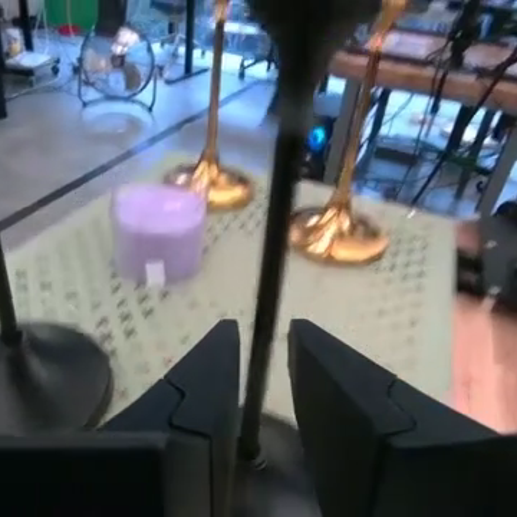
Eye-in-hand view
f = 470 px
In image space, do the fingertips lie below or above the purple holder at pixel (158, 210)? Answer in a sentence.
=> The fingertips appear below the purple holder at pixel (158, 210) in the photo.
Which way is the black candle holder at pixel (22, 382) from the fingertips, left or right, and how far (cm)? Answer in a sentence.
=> With respect to the gripper tips, the lateral displacement of the black candle holder at pixel (22, 382) is 8.3 centimetres to the left.
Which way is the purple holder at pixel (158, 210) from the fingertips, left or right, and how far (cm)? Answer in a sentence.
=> With respect to the gripper tips, the lateral displacement of the purple holder at pixel (158, 210) is 4.5 centimetres to the left.
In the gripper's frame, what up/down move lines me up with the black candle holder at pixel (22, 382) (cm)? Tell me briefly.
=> It's 4.3 centimetres down in the gripper's frame.
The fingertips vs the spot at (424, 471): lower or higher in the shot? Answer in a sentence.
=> In the shot, the fingertips appear higher than the spot at (424, 471).
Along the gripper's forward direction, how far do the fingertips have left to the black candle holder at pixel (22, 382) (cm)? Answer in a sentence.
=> Depth-wise, along the approach, the black candle holder at pixel (22, 382) lies in front of the fingers by 4.6 centimetres.
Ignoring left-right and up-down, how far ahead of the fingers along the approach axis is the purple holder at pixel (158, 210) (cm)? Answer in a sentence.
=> Along the tool axis, the purple holder at pixel (158, 210) sits beyond the tool tip by 14.2 centimetres.
